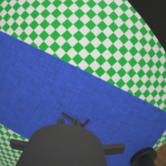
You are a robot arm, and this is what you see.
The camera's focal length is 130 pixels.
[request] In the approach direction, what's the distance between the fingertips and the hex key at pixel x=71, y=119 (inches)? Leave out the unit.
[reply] 4.5
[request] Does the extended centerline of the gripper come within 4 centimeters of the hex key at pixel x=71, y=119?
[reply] no
